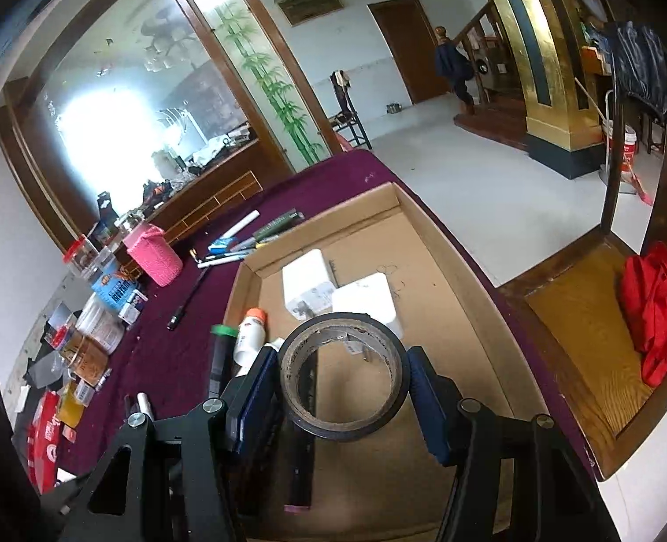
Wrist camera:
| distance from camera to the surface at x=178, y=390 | 26 centimetres |
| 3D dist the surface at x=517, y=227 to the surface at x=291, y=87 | 134 centimetres |
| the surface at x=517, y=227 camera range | 119 centimetres |
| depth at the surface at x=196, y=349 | 31 centimetres |
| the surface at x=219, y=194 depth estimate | 114 centimetres |
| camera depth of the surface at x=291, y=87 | 106 centimetres |
